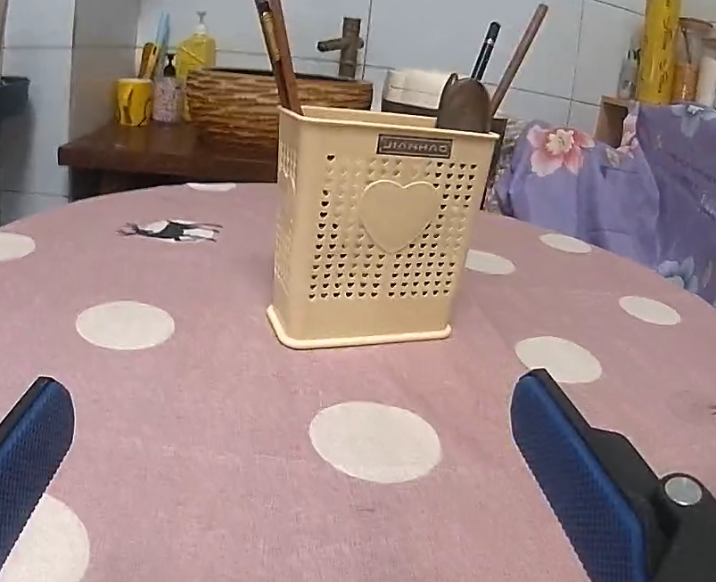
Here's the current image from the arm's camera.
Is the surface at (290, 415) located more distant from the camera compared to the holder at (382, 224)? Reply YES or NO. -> NO
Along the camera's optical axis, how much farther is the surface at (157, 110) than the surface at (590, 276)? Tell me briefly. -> 571 millimetres.
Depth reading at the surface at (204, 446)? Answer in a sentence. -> That's 267 millimetres.
